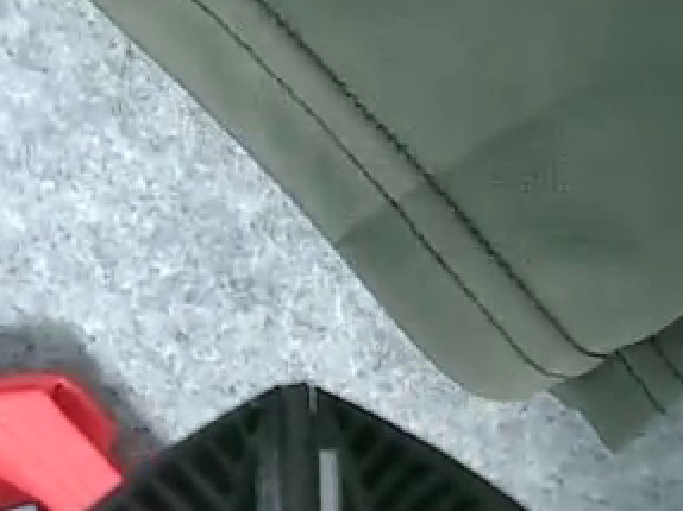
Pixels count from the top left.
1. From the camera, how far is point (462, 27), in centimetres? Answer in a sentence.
The z-distance from the camera to point (462, 27) is 17.6 cm.
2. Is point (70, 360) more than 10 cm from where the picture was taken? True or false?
True.
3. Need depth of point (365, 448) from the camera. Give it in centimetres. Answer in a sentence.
As far as I can tell, point (365, 448) is 11.8 cm from the camera.
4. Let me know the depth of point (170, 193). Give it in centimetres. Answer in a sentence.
Looking through the camera, point (170, 193) is about 19.2 cm away.
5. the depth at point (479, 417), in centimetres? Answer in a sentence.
Along the camera's viewing axis, point (479, 417) is 21.4 cm out.
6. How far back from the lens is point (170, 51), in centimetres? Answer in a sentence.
From where the picture was taken, point (170, 51) is about 18.0 cm away.
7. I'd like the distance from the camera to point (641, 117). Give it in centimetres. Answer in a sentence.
The depth of point (641, 117) is 18.3 cm.
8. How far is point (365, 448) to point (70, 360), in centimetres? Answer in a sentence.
Taking depth into account, point (365, 448) and point (70, 360) are 10.5 cm apart.
